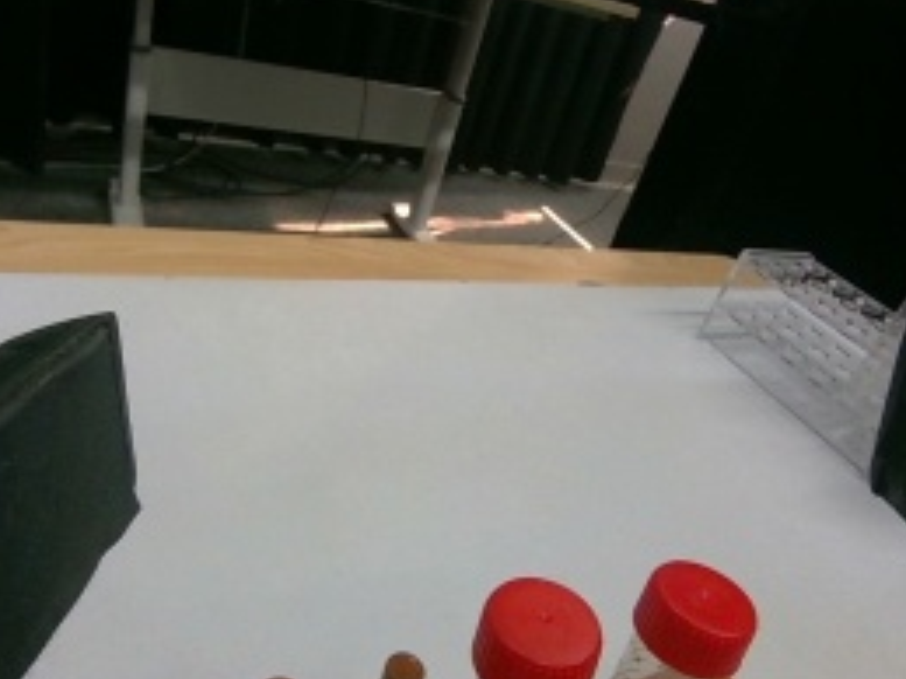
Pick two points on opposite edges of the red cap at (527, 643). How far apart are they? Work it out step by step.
True span ≈ 1.9 cm
Endpoints: (480, 630), (595, 663)
Apparent span = √((595 - 480)² + (663 - 630)²) = 120 px
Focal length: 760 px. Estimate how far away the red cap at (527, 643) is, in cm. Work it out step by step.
Distance = focal length × true span / apparent span = 760 × 1.9 / 120 = 12.0 cm
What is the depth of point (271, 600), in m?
0.27
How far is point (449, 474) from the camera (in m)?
0.36
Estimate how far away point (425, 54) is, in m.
2.21
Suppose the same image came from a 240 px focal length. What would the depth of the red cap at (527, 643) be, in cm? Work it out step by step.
Distance = focal length × true span / apparent span = 240 × 1.9 / 120 = 3.8 cm
